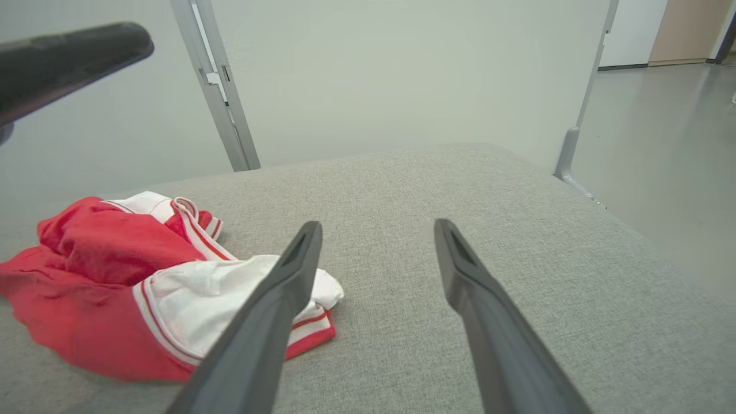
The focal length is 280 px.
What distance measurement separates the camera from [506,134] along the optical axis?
2.801 ft

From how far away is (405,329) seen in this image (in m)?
0.21

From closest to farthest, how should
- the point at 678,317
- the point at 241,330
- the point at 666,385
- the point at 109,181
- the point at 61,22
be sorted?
the point at 241,330 → the point at 666,385 → the point at 678,317 → the point at 61,22 → the point at 109,181

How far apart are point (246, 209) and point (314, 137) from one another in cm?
46.8

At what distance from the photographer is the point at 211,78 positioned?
26.05 inches

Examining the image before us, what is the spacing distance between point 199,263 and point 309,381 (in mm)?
117

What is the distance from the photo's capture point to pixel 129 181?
74.6 centimetres

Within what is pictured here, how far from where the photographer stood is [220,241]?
299 mm

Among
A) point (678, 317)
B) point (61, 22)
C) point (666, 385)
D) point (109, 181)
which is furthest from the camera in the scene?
point (109, 181)

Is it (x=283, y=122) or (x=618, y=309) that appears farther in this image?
(x=283, y=122)

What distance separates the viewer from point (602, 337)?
0.20 m

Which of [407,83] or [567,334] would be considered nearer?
[567,334]

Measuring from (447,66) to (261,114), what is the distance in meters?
0.49

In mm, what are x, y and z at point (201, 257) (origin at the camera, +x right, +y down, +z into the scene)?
(-143, 44, 241)

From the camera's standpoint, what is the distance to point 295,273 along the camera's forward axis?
83 mm

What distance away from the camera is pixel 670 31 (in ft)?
8.50

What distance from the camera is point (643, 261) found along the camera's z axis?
250mm

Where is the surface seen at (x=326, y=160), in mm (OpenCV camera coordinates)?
(-71, -78, 490)

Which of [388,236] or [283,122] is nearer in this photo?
[388,236]

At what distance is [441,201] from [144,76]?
2.395 ft

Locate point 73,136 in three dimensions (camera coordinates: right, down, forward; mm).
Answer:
(-727, -172, 666)

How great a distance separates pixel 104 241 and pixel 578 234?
0.42 meters

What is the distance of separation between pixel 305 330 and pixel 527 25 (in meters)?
0.87
